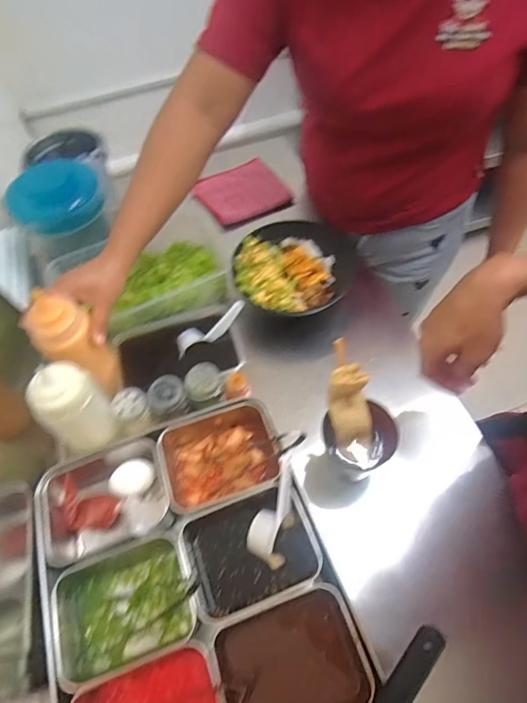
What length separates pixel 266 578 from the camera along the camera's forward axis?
474mm

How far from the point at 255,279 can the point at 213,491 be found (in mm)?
297

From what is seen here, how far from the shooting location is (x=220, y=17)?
0.536 m

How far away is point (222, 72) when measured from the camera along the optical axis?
0.521 meters

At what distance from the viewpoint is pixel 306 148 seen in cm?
65.8

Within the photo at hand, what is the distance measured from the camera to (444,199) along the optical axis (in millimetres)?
684

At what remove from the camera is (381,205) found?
67.6cm

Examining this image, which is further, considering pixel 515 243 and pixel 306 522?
pixel 515 243

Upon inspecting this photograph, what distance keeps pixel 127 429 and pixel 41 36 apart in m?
1.255

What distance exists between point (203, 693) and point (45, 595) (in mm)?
183

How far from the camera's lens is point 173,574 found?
0.468 metres

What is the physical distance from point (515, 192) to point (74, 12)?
3.731 ft

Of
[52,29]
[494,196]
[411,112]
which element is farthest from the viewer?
[52,29]

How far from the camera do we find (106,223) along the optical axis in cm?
66.5

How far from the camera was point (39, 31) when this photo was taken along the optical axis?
1159mm

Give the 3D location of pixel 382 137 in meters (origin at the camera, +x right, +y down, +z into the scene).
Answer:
(0.163, -0.292, 0.580)

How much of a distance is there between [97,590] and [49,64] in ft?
4.672

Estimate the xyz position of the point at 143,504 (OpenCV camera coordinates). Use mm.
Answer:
(-139, 177, 491)

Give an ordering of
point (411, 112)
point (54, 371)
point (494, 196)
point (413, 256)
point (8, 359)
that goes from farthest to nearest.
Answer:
point (413, 256)
point (494, 196)
point (8, 359)
point (411, 112)
point (54, 371)

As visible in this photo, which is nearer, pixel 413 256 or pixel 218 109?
pixel 218 109

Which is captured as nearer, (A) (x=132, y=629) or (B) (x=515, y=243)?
(A) (x=132, y=629)

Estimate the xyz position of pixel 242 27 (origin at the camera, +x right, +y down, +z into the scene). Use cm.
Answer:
(-2.7, -41.4, 54.2)

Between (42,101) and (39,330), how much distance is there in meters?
1.244
